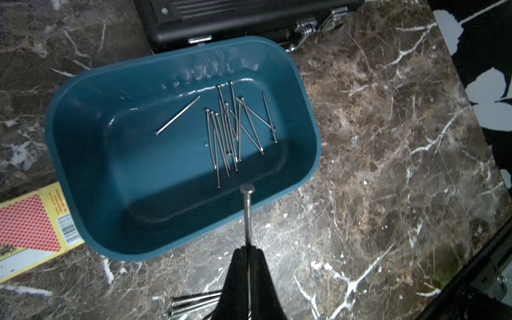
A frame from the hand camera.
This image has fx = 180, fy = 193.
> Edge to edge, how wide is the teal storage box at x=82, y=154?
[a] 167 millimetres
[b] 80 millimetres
a
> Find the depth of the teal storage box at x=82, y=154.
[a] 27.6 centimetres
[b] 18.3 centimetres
b
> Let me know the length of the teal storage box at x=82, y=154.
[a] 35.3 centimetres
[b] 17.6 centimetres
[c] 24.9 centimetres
c
